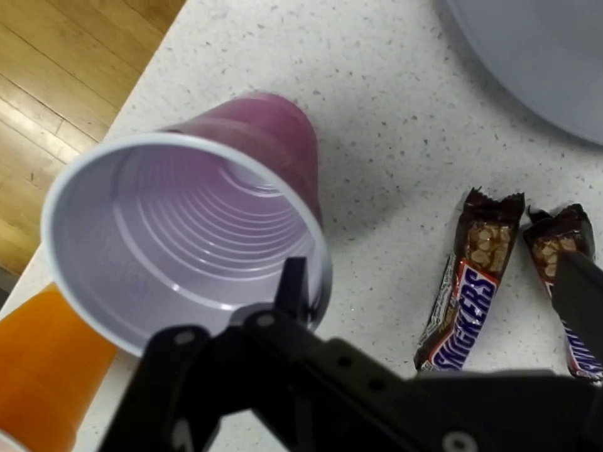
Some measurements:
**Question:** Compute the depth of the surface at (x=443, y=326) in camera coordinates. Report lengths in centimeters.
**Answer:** 27.7 cm

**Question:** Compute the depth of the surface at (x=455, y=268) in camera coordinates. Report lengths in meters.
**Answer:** 0.252 m

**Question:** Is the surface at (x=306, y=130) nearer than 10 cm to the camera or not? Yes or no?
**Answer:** No

